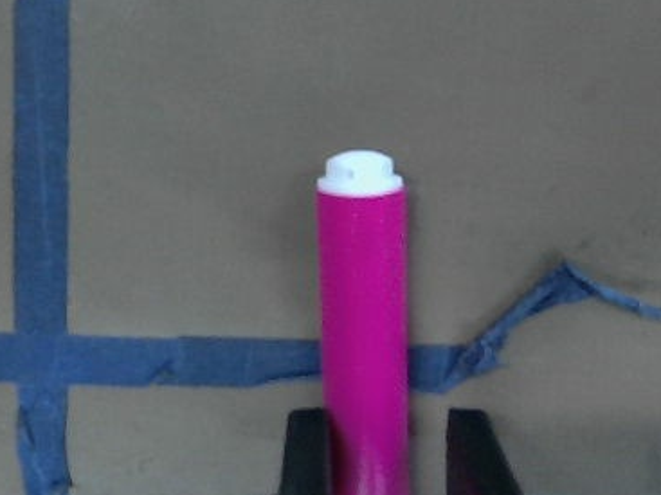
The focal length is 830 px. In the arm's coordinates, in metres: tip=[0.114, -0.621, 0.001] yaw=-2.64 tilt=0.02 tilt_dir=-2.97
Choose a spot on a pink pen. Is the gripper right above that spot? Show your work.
Pink pen: at (361, 189)
Going straight down, the gripper lands at: (388, 469)
Gap right in the image ≈ -0.005 m
Gap up in the image ≈ 0.055 m
Image right, in the arm's axes = (cos(yaw), sin(yaw)) = (cos(-2.64), sin(-2.64)) = (-0.877, -0.481)
Image up, in the arm's axes = (-sin(yaw), cos(yaw)) = (0.481, -0.877)
Move = gap right * image right + gap up * image up = -0.005 * (-0.877, -0.481) + 0.055 * (0.481, -0.877) = (0.031, -0.046) m
Goal = tip + move = (0.114, -0.621) + (0.031, -0.046) = (0.145, -0.667) m
Distance to move = sqrt(0.031^2 + (-0.046)^2) = 0.055 m
Lined up (within 0.02 m)? 0.055 >= 0.02, so no
